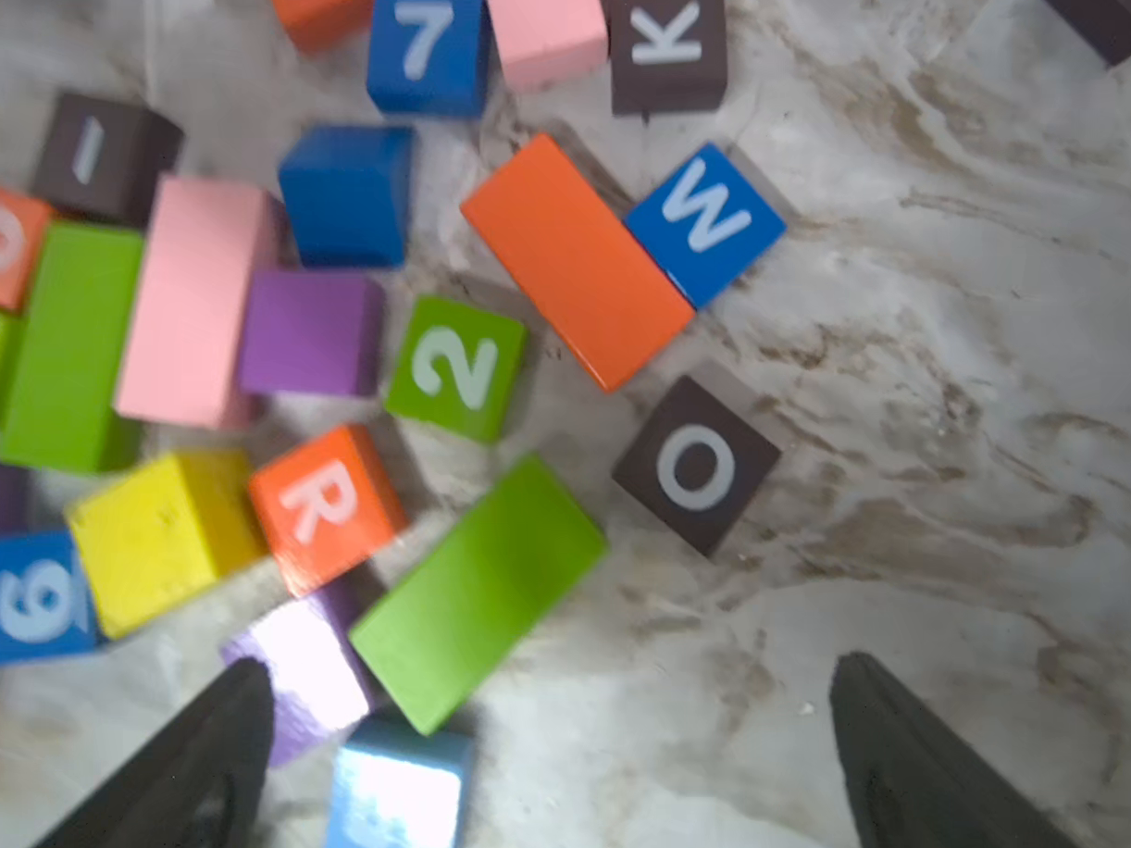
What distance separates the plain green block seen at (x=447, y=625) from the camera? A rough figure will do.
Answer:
0.15 metres.
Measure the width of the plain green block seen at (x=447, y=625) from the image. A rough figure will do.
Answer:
0.03 metres.
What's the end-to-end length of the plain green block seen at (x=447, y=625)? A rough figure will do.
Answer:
0.06 metres.
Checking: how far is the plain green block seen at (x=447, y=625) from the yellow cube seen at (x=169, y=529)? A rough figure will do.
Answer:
0.07 metres.
